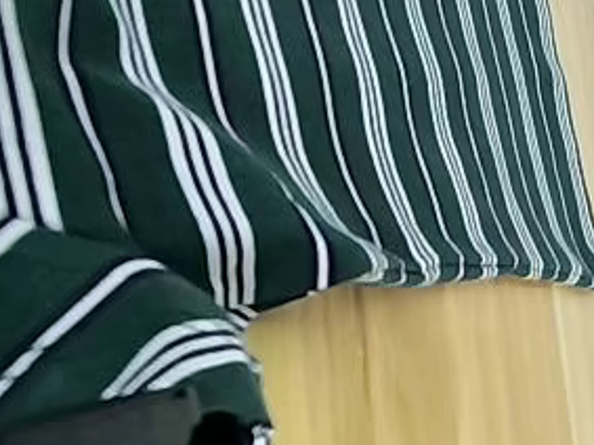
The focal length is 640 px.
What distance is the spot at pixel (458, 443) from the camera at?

The camera is 21.2 cm from the spot at pixel (458, 443).

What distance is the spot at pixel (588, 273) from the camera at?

The camera is 32.5 cm from the spot at pixel (588, 273).

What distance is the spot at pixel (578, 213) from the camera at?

The camera is 32.9 cm from the spot at pixel (578, 213).

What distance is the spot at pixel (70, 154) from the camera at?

The camera is 14.0 cm from the spot at pixel (70, 154).

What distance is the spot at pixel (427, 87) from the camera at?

The camera is 26.2 cm from the spot at pixel (427, 87).

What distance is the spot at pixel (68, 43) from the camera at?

The camera is 14.9 cm from the spot at pixel (68, 43).

